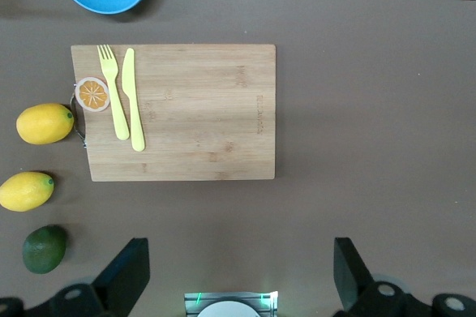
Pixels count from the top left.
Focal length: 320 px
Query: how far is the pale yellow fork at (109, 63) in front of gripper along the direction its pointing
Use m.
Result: 0.351 m
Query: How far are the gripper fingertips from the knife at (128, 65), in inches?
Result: 17.0 in
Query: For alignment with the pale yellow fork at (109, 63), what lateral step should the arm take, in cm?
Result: 23.7 cm left
